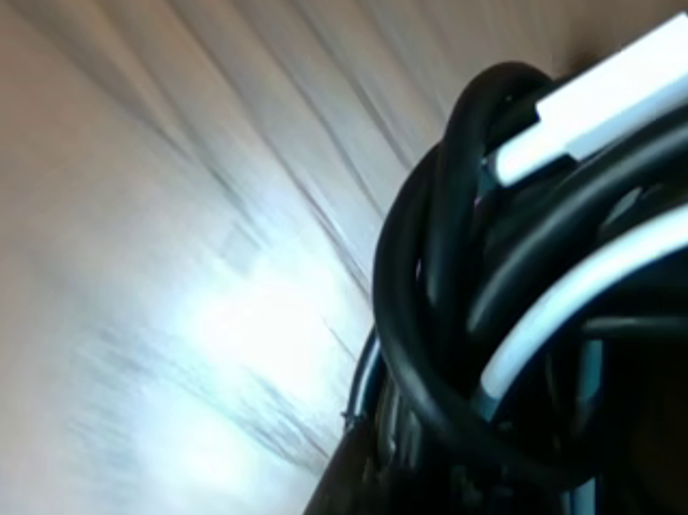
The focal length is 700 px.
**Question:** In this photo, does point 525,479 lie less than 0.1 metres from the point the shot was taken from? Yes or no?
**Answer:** yes

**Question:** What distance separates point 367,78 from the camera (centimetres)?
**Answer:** ~10.2 centimetres

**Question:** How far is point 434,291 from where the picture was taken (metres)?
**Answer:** ~0.077 metres

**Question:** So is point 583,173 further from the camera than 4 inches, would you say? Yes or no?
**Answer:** no

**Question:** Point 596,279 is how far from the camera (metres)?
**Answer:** ~0.071 metres

